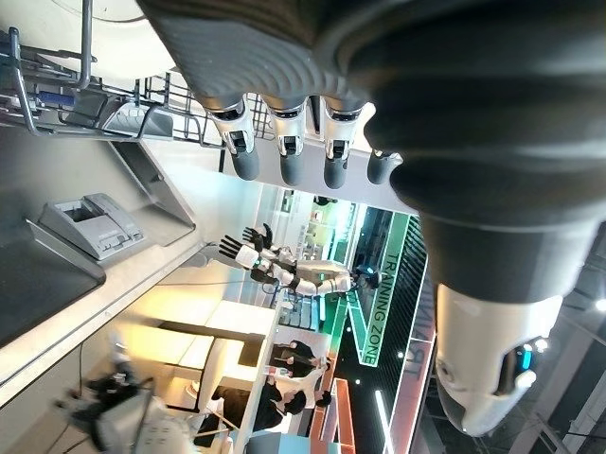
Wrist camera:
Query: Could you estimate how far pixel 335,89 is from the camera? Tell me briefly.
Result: Roughly 8.4cm.
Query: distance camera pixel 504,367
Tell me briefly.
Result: Looks like 7.7cm.
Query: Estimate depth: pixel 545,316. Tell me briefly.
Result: I'd estimate 6.9cm.
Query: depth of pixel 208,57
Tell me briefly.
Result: Estimated at 7.5cm.
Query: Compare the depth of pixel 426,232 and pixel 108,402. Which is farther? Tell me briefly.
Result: Pixel 108,402.
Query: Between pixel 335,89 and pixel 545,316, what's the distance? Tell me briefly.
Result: About 7.9cm.
